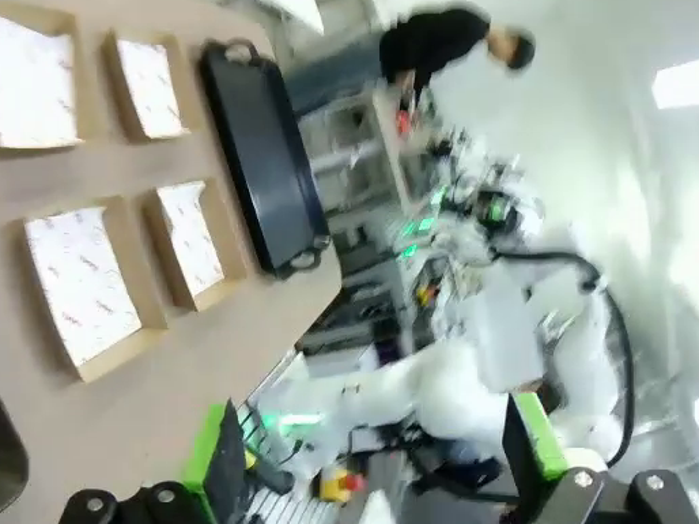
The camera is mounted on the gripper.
Which is the far one, the spot at x=457, y=151 or the spot at x=592, y=108?
[A] the spot at x=457, y=151 [B] the spot at x=592, y=108
B
Which is nearer to the camera, would you say: the spot at x=566, y=30 or the spot at x=362, y=426?
[A] the spot at x=362, y=426 [B] the spot at x=566, y=30
A
I need to know: is the spot at x=79, y=324 nearer the camera than the spot at x=506, y=7 is?
[A] No [B] Yes
B
If I drew a straight line from the spot at x=566, y=30 to the spot at x=592, y=108, how long would it be?
[A] 2.4 feet [B] 1.2 feet
A
